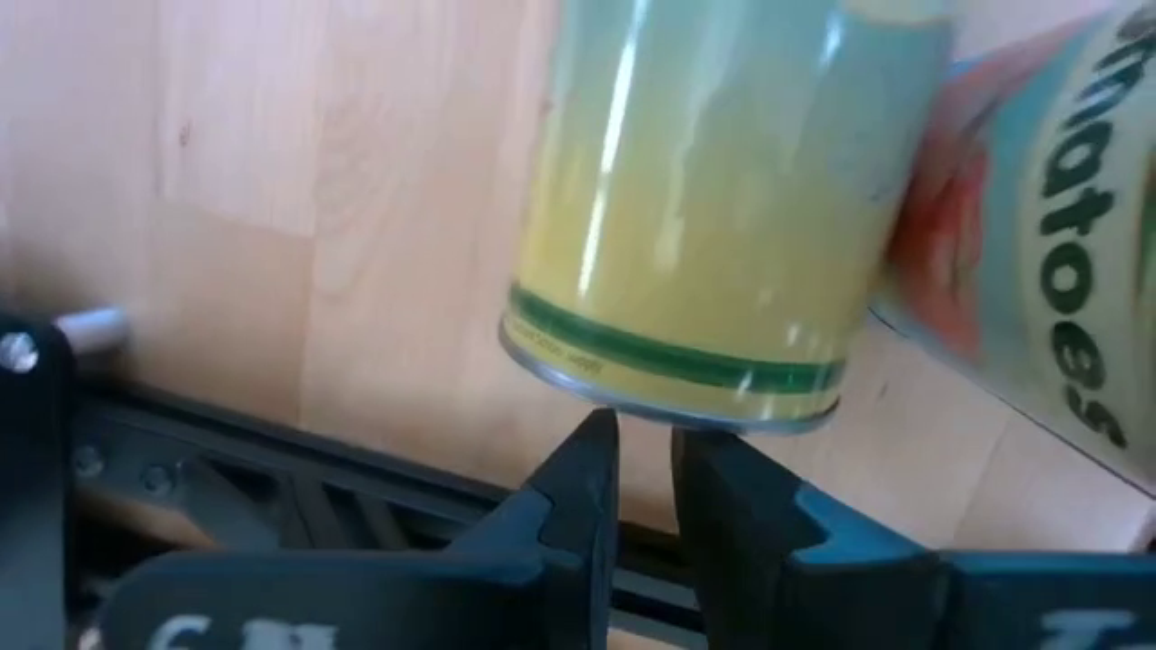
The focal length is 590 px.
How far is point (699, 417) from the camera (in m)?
0.086
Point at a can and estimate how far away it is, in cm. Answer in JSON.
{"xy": [736, 107], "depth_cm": 7.6}
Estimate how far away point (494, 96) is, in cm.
14.5
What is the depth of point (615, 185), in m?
0.081
